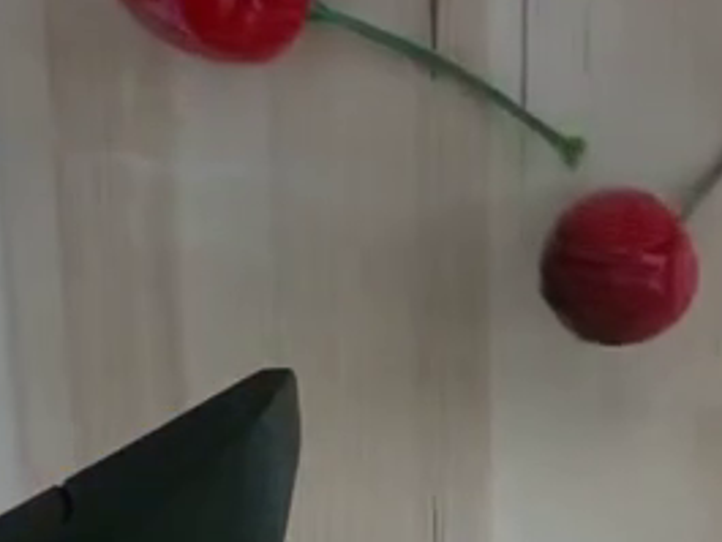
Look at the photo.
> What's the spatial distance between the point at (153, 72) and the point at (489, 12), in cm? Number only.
4.7
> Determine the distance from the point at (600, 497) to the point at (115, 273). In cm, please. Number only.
7.6
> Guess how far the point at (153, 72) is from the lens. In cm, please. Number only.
12.8
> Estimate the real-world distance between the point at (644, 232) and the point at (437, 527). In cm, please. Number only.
5.3
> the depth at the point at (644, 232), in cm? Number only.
10.7
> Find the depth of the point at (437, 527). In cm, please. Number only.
13.0
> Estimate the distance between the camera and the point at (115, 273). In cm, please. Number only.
13.2
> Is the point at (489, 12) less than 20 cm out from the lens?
Yes.
